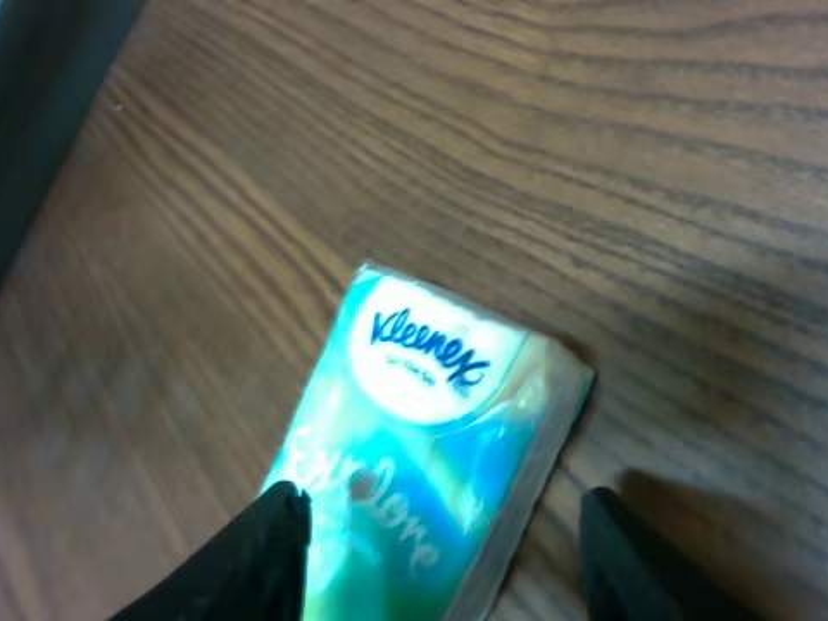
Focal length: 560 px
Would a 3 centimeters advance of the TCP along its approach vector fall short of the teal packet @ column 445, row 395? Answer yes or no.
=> No.
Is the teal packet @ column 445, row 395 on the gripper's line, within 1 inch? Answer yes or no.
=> Yes.
